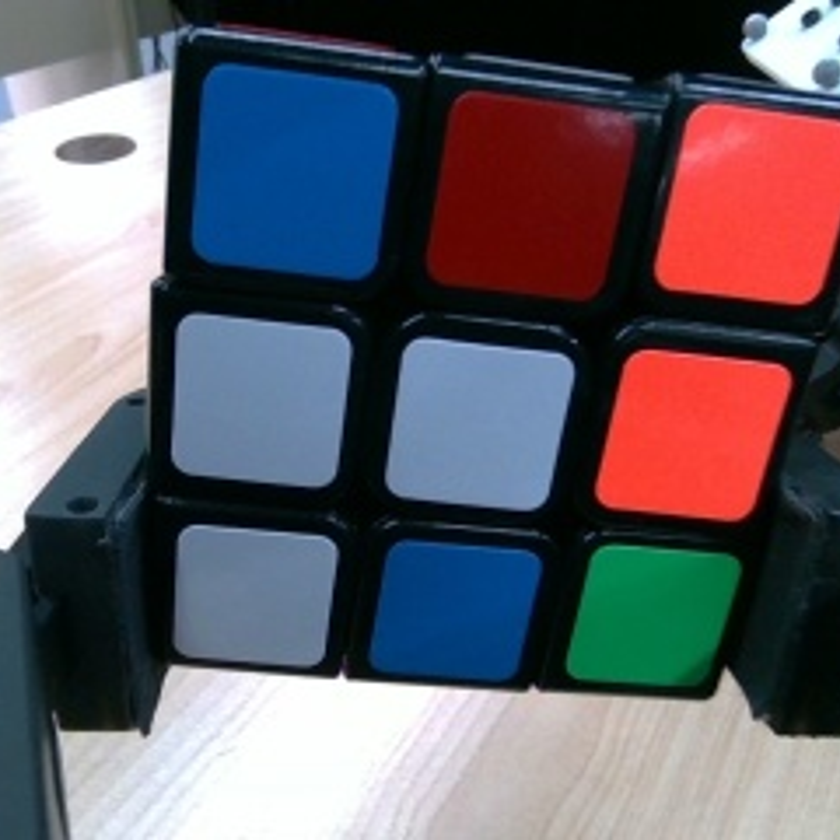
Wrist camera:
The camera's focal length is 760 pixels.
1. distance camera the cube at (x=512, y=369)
0.076 meters
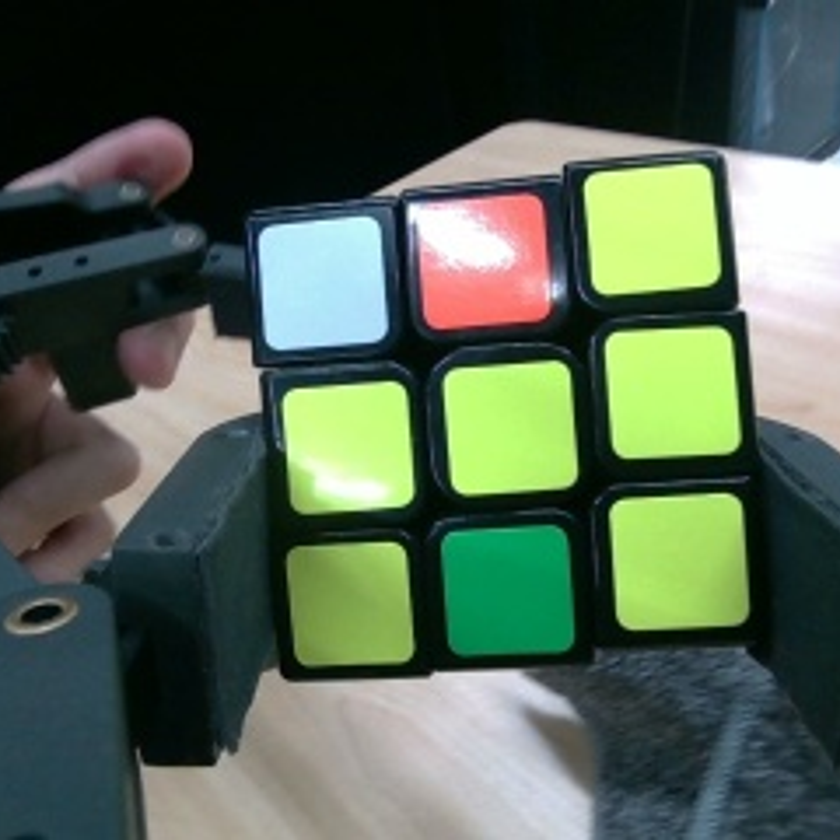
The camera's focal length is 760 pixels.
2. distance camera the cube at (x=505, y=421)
0.091 meters
